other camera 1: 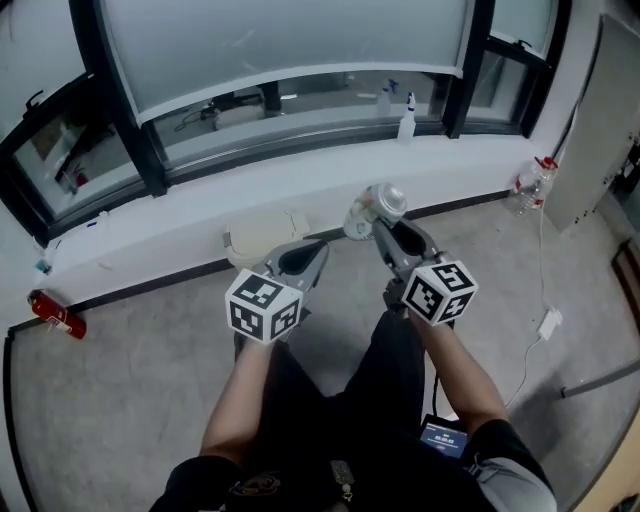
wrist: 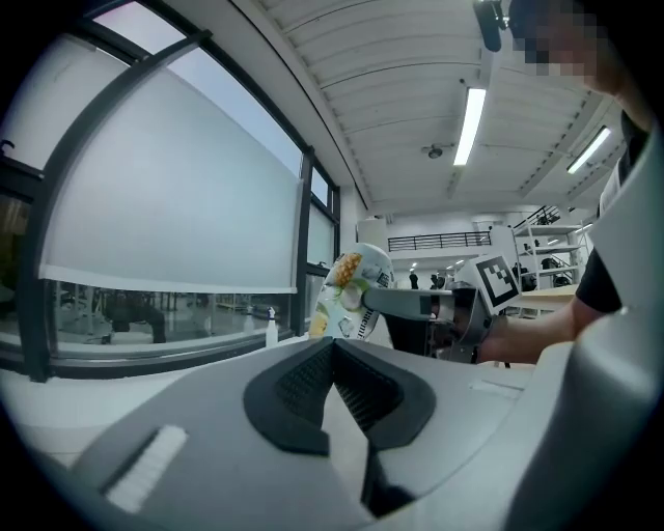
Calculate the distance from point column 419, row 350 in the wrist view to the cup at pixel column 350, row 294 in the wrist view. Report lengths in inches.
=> ~4.3 inches
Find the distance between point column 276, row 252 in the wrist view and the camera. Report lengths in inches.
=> ~50.5 inches
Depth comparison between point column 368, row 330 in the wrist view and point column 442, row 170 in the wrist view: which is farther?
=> point column 442, row 170 in the wrist view
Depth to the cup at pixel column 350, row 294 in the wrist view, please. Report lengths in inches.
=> ~7.3 inches
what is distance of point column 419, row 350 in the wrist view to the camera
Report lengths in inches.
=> ~6.2 inches
